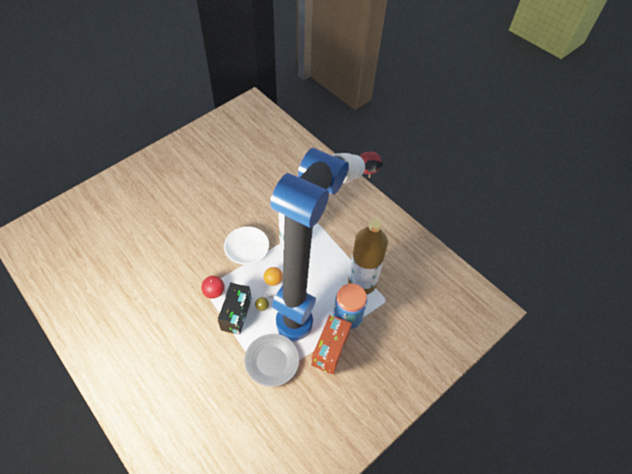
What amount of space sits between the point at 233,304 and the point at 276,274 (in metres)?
0.164

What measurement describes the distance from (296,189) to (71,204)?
3.494 ft

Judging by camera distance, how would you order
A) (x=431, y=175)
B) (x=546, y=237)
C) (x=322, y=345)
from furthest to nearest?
(x=431, y=175) > (x=546, y=237) > (x=322, y=345)

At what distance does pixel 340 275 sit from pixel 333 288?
0.052 metres

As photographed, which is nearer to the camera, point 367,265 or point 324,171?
point 324,171

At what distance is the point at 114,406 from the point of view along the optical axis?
133.6 centimetres

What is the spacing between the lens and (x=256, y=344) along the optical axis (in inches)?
56.47

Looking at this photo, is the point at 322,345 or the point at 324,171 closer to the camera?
the point at 324,171

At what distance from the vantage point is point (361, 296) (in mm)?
1403

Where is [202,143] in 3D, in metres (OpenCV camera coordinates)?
(-0.422, -0.348, 1.877)

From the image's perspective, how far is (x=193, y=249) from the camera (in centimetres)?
161.8

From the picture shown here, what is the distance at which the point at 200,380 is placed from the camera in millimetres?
1385

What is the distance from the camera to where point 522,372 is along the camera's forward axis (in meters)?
2.247

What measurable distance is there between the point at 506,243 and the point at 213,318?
1.699 metres

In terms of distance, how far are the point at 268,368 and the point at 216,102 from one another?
6.105 feet

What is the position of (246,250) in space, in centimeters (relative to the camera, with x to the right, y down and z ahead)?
(-22.1, 4.4, 161.8)

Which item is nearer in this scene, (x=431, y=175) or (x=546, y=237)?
(x=546, y=237)

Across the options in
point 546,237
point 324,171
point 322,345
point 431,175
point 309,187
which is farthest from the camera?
point 431,175

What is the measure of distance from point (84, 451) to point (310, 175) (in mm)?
1627

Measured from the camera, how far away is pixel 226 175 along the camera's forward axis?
1795 mm

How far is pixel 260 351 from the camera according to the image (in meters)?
1.435

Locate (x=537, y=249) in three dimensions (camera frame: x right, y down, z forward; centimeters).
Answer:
(109.1, 6.3, 260.3)

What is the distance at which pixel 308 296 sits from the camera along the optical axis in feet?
4.425
